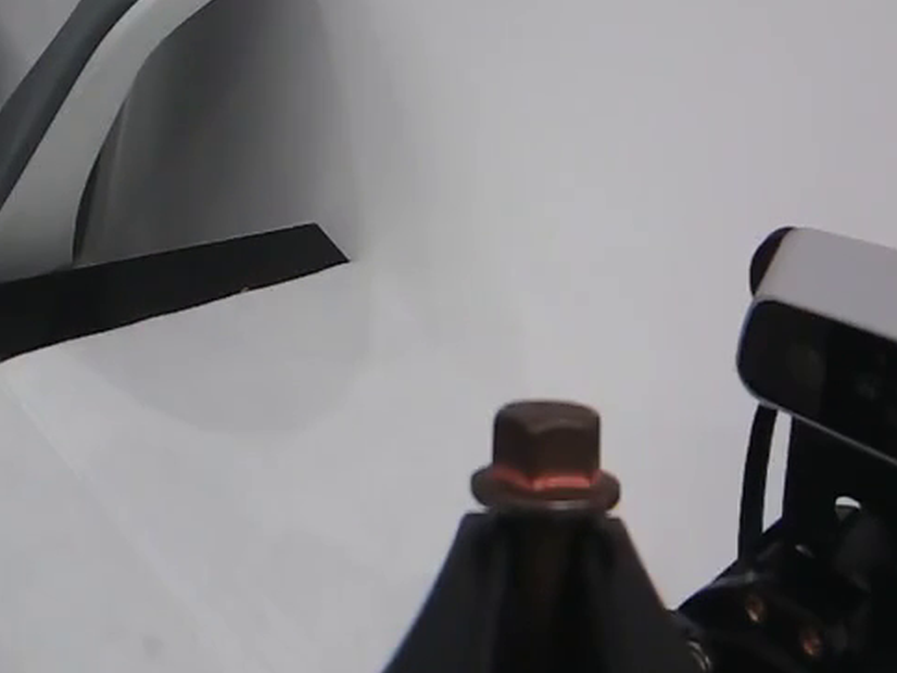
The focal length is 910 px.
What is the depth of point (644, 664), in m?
0.086
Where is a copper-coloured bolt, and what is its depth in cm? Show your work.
Location: (543, 469)
Edge pixels: (545, 401), (545, 510)
Apparent span = 510 - 401 = 109 px
Real span ~ 1.3 cm
Depth = focal length * real span / apparent span = 910 * 1.3 / 109 = 10.9 cm
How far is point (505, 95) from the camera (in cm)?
61.9
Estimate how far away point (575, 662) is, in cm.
10.1
